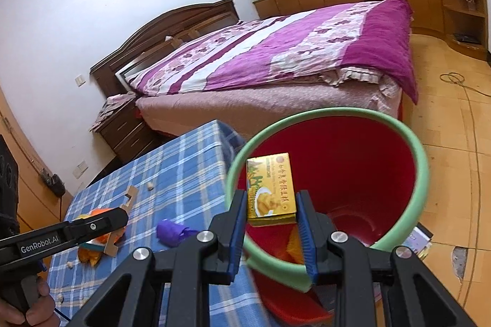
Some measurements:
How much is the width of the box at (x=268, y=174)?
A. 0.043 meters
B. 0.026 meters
B. 0.026 meters
